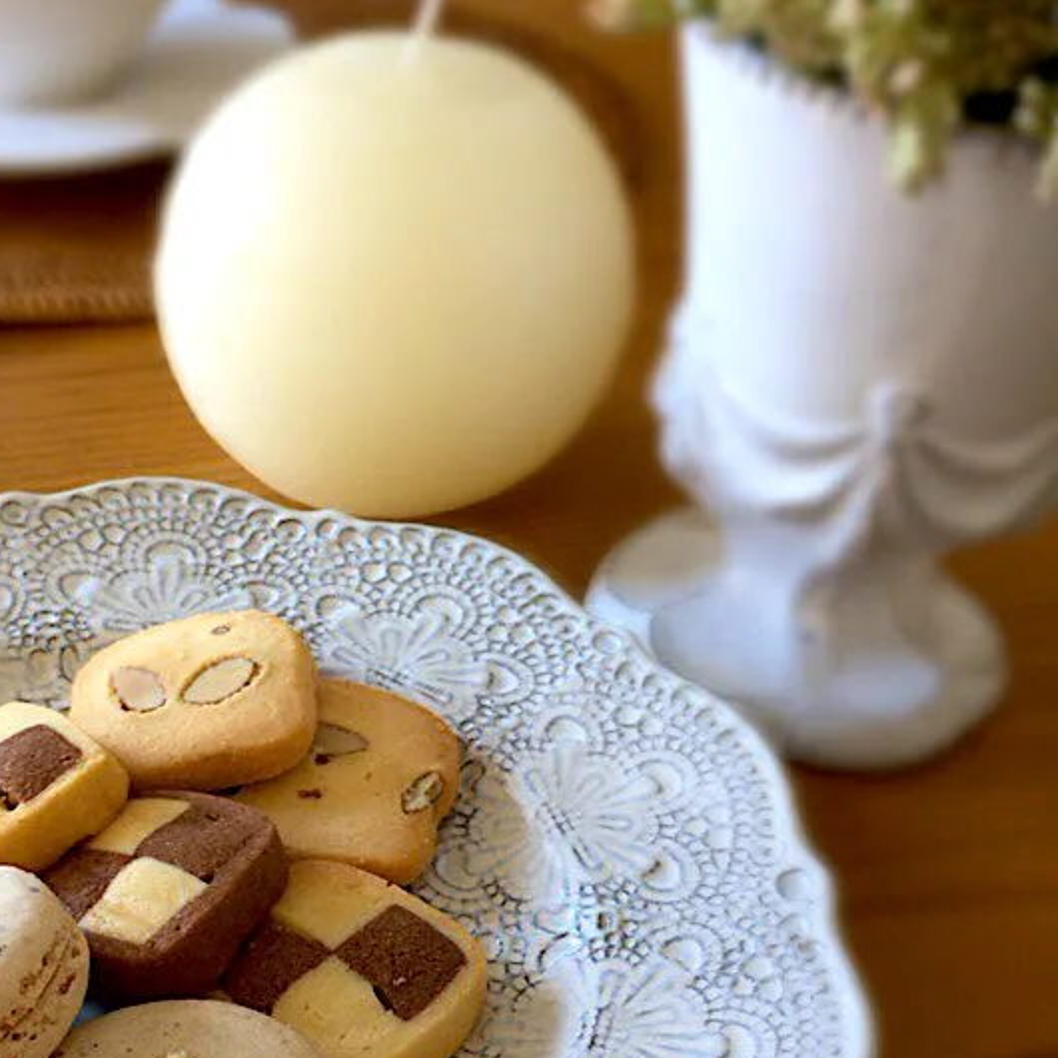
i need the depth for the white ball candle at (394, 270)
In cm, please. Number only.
41.7
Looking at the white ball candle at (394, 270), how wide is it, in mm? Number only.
79
